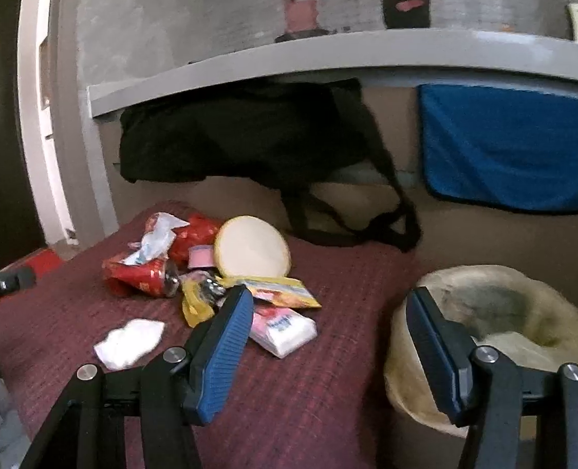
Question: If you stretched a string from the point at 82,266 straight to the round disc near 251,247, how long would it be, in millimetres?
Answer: 376mm

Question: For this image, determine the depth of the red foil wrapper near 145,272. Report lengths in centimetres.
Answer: 38.9cm

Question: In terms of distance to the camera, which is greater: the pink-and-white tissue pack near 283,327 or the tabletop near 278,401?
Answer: The pink-and-white tissue pack

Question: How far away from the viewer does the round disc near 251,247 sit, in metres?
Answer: 0.424m

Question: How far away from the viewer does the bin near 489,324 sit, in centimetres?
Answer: 36.5cm

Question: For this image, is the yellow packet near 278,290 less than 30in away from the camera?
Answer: Yep

